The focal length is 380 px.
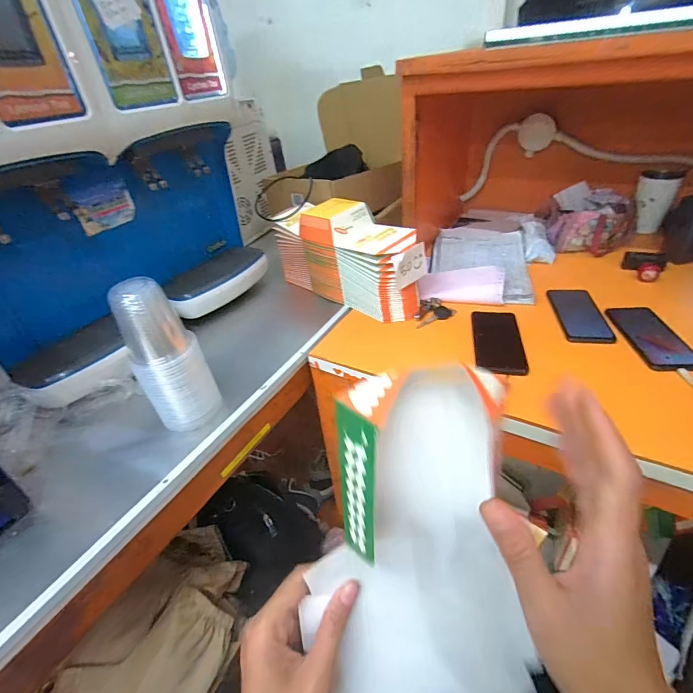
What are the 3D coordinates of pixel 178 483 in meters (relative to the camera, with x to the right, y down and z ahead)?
(-0.221, 0.180, 0.504)

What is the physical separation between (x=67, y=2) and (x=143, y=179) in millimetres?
247

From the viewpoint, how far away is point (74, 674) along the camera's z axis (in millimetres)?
578

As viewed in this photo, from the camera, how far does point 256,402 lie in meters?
0.600

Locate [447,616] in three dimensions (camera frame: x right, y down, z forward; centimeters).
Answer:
(7.6, 20.4, 29.0)

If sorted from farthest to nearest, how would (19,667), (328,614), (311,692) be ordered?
(19,667) > (328,614) > (311,692)

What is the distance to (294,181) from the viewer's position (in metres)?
0.900

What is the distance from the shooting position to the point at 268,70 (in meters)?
1.134

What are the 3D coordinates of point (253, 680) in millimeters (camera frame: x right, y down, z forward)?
(-55, 199, 228)

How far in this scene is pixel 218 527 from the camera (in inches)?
30.96

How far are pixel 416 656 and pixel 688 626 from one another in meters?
0.682

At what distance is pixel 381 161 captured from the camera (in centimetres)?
108.2

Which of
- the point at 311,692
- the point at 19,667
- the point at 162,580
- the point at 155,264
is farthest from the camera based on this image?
the point at 155,264

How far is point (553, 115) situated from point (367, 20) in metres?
0.553

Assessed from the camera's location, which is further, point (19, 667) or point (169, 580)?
point (169, 580)

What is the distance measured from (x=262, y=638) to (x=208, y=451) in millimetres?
332

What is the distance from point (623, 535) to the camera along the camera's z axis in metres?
0.170

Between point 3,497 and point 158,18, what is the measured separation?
0.686m

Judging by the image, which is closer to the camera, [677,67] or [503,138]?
[677,67]

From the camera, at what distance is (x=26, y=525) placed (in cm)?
46.5

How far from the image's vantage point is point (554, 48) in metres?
0.589

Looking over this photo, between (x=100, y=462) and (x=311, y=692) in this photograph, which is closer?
(x=311, y=692)

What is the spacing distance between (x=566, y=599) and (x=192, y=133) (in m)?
0.840
